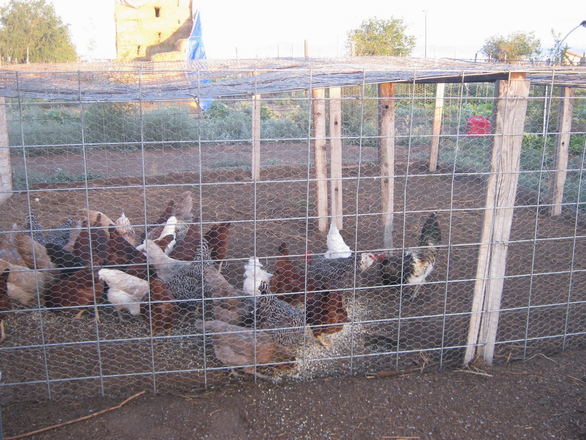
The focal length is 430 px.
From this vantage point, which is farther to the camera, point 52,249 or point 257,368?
point 52,249

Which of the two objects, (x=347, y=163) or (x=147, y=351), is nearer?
(x=147, y=351)

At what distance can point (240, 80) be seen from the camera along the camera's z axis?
12.1 ft

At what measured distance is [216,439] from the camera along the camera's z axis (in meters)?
2.45

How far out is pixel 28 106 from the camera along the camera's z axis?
948 cm

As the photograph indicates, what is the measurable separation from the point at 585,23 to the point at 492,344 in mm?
5417

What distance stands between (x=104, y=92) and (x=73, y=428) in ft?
7.59

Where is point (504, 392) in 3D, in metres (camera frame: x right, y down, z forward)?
(1.39, 1.13, 2.85)

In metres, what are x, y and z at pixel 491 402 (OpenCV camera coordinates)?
(1.26, 1.16, 2.75)

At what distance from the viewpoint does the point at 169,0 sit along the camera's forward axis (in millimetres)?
16234

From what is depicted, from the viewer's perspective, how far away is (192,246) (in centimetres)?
427

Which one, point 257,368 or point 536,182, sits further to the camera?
point 536,182

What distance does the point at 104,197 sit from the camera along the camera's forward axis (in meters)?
6.98

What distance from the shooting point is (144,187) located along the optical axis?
2330 mm

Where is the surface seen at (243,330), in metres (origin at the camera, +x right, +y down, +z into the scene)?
(-0.33, 0.74, 2.88)

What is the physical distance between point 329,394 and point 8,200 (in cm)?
605

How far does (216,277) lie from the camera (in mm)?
3684

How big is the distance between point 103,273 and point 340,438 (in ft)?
7.71

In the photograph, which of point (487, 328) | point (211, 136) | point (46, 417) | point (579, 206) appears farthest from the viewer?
point (211, 136)

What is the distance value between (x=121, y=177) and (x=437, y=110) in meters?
5.62

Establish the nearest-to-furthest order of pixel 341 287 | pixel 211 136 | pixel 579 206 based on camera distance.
pixel 341 287, pixel 579 206, pixel 211 136

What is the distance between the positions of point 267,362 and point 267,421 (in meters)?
0.45

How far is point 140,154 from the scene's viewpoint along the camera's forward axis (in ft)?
30.1
